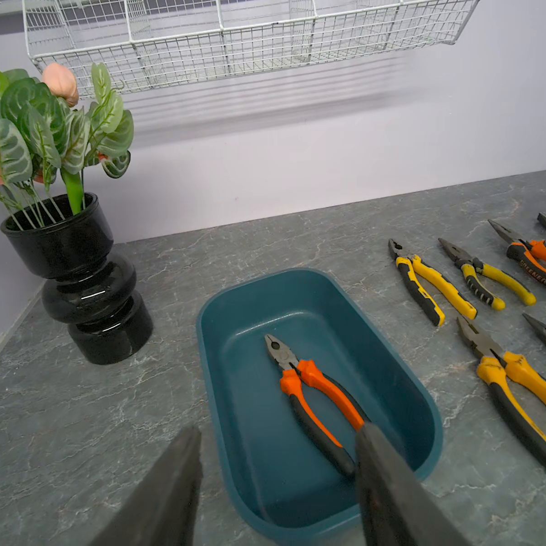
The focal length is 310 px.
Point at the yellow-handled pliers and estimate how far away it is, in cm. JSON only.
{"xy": [411, 266], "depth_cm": 44.7}
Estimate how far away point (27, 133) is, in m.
0.31
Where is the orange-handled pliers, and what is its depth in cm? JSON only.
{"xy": [299, 370], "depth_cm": 32.8}
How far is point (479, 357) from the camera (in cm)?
32.7
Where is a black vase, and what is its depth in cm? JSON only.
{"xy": [93, 300], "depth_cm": 34.8}
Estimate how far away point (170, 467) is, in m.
0.08
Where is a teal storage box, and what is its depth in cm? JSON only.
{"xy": [293, 497], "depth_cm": 25.3}
